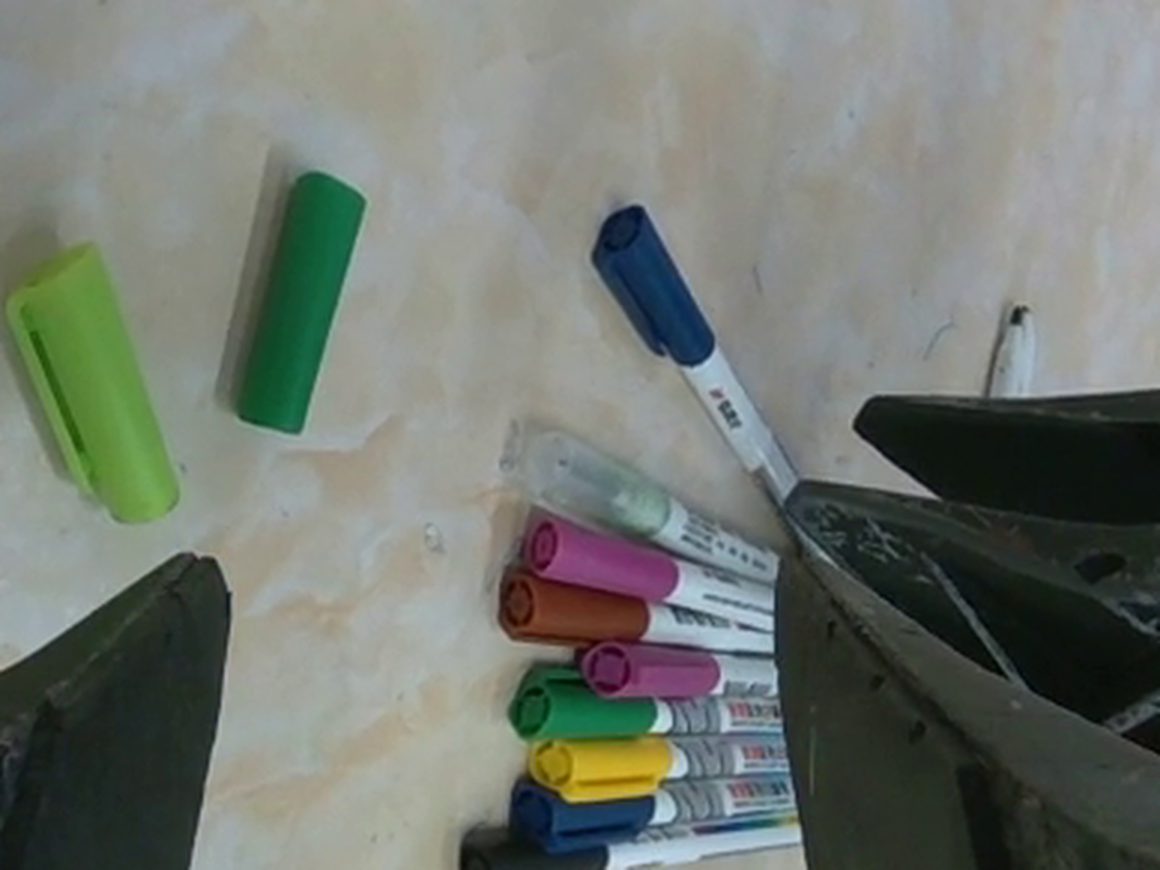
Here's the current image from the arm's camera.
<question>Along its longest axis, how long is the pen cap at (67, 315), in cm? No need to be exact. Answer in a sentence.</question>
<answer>The longest visible dimension of the pen cap at (67, 315) is 4 centimeters.</answer>
